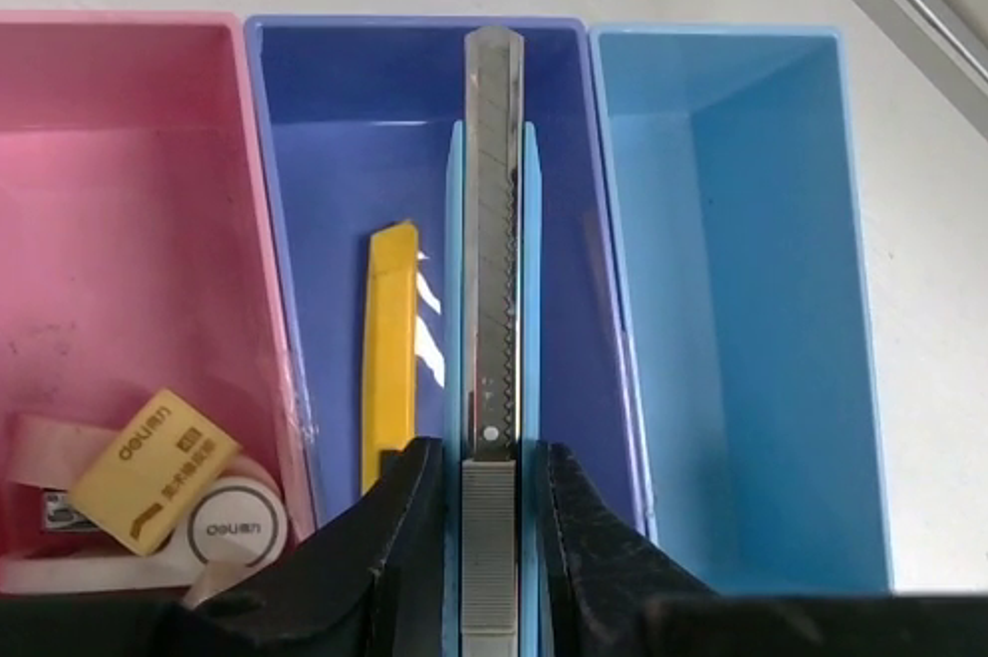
Since the dark blue bin at column 361, row 96 won't move, the pink bin at column 76, row 251 must go to the right in the image to meet it.
To reach the dark blue bin at column 361, row 96, the light blue bin at column 732, row 206 would have to move horizontally in the image, toward the left.
Looking at the image, the pink bin at column 76, row 251 is positioned relative to the dark blue bin at column 361, row 96 in this vertical direction: down.
The vertical direction in the picture that takes the dark blue bin at column 361, row 96 to the light blue bin at column 732, row 206 is down.
